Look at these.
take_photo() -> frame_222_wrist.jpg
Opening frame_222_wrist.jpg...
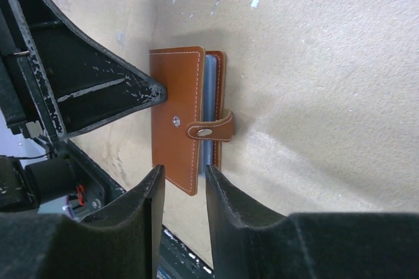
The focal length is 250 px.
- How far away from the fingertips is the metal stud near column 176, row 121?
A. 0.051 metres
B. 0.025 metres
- A. 0.051 metres
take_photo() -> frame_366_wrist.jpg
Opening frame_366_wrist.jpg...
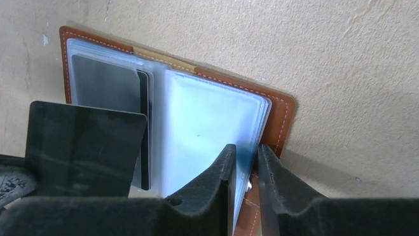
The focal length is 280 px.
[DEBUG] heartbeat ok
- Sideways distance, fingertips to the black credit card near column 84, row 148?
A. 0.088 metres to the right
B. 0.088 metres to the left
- B. 0.088 metres to the left
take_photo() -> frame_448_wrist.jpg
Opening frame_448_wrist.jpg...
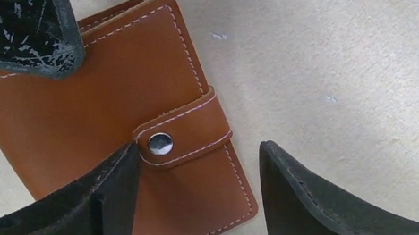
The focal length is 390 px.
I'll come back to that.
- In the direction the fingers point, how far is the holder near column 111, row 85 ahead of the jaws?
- 0.010 metres.
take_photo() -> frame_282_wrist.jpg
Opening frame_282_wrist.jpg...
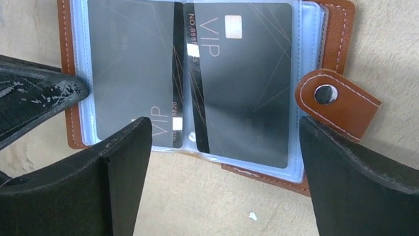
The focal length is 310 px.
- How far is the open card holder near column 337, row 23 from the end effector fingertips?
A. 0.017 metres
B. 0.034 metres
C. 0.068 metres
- C. 0.068 metres
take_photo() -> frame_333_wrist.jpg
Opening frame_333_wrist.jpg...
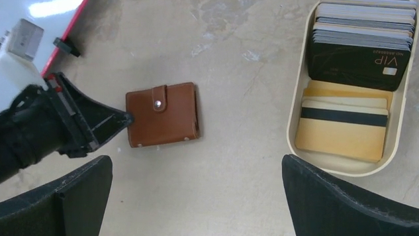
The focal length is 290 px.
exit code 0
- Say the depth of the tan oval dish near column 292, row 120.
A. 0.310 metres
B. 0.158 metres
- A. 0.310 metres
